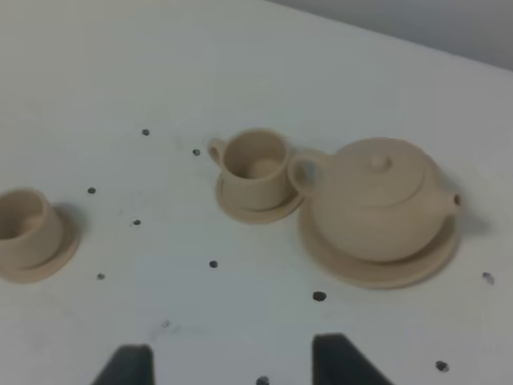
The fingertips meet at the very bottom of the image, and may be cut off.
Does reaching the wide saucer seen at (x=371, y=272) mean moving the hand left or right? right
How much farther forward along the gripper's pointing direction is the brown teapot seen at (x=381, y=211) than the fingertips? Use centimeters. 26.5
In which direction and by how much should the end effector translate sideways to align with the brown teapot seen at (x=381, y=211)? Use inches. 4.6 to the right
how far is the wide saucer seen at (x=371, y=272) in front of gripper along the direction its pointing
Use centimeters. 28.1
